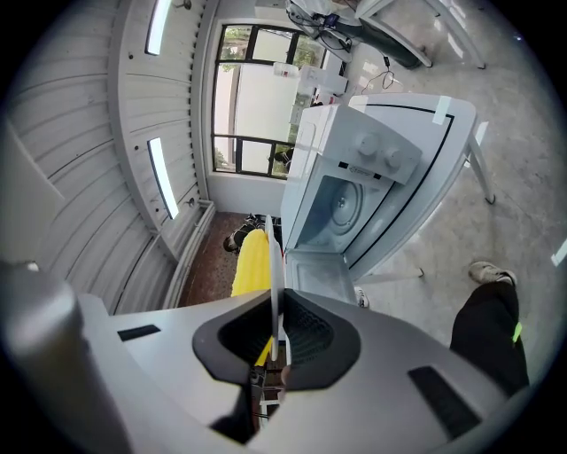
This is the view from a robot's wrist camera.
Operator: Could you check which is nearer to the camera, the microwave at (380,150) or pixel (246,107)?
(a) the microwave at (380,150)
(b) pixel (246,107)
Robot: a
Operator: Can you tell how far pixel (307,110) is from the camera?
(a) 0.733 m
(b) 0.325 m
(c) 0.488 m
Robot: b
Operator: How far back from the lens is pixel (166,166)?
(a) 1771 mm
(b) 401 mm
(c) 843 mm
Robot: a
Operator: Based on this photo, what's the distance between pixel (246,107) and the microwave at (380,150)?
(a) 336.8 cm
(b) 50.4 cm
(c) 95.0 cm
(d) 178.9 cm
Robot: a
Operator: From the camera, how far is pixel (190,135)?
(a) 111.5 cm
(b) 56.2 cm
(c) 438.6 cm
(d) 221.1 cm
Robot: d
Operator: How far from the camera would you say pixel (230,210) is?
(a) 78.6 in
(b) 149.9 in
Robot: b
